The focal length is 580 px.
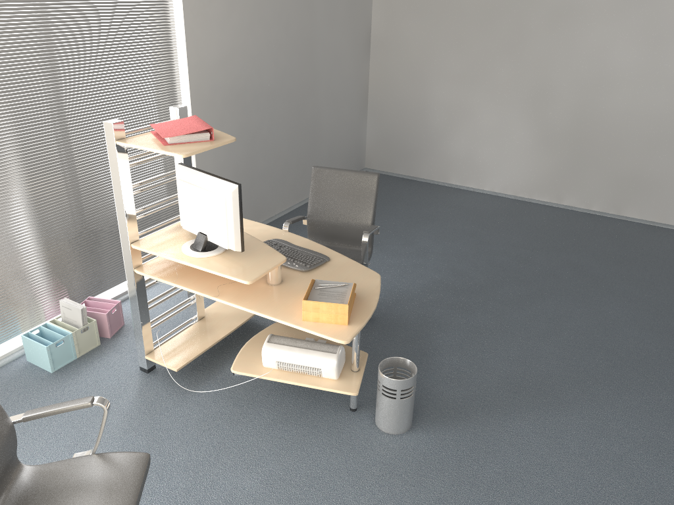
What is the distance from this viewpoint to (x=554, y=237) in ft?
18.8

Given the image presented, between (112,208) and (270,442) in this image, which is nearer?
(270,442)

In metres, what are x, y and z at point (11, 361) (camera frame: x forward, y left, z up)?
(3.71, 2.07, -0.70)

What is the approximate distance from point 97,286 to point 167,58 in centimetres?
178

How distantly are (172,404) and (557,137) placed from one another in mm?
4889

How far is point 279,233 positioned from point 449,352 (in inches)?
54.5

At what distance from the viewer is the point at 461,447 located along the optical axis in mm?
3121

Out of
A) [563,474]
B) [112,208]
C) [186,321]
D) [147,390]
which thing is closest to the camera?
[563,474]

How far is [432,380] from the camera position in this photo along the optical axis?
3.64 metres

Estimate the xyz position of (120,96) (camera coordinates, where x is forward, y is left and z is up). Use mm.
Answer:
(4089, 1519, 1090)

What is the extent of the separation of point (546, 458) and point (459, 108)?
4560 mm

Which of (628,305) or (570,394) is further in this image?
(628,305)

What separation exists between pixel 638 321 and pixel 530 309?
2.54 ft

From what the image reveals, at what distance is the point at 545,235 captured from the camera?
578cm

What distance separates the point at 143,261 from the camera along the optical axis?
4.65 meters

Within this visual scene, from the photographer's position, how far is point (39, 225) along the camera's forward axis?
3781 millimetres

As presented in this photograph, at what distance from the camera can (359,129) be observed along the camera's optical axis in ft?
23.7

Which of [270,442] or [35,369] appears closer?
[270,442]

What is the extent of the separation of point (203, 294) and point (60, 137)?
160cm

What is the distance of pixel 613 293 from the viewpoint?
15.5 ft

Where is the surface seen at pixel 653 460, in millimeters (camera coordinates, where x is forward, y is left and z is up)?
(3067, -1662, -1095)

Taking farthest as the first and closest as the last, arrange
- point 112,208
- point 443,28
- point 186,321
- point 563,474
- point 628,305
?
1. point 443,28
2. point 628,305
3. point 112,208
4. point 186,321
5. point 563,474

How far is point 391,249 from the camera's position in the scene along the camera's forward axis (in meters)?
5.39
